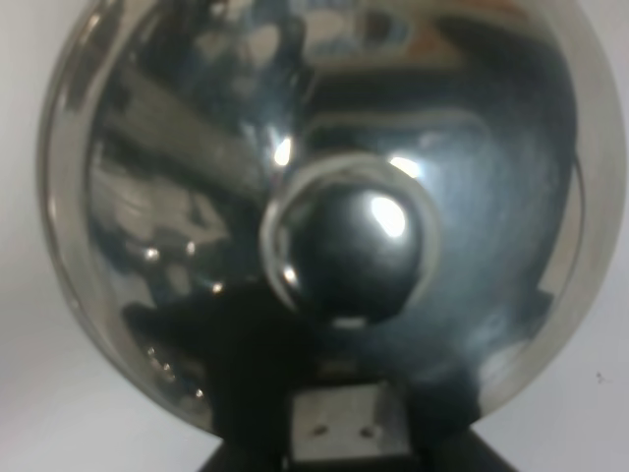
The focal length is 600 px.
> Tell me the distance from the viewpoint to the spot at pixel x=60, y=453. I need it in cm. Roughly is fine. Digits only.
30
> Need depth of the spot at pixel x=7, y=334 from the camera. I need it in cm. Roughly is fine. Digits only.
23
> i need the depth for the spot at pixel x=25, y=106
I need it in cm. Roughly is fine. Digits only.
18
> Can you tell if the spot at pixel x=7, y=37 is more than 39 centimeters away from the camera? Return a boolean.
False
